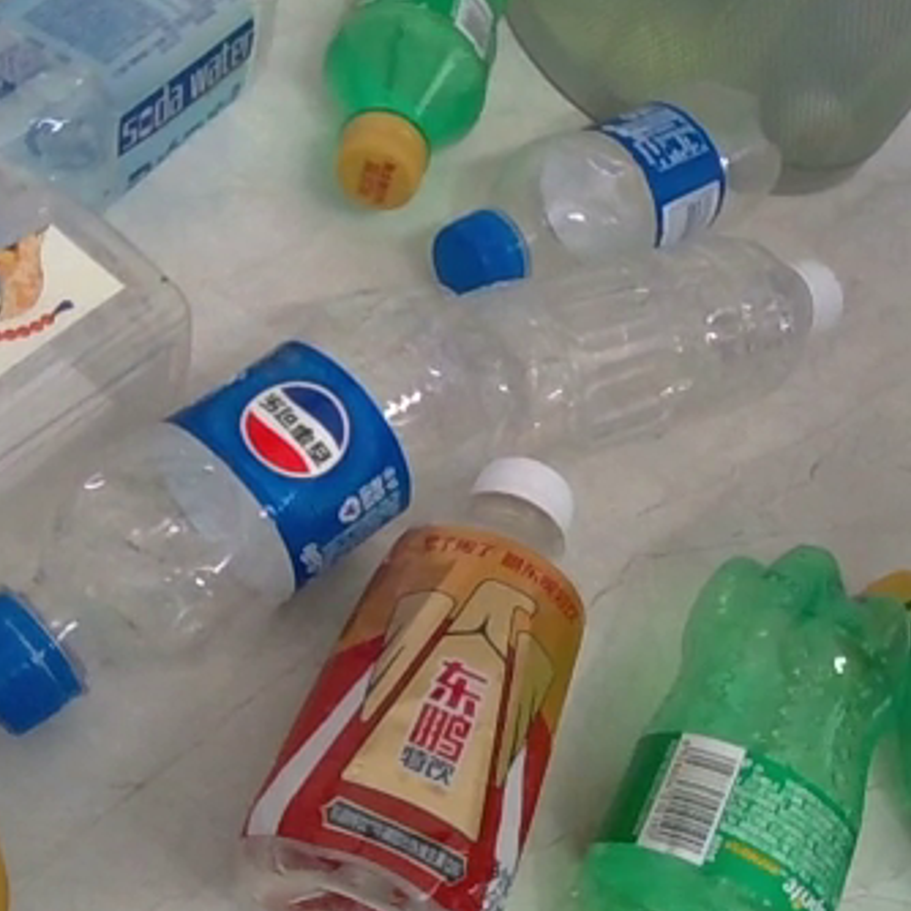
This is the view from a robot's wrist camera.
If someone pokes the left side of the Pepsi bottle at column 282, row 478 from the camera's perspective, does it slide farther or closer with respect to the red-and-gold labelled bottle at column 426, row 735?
closer
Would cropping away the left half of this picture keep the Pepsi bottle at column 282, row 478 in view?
no
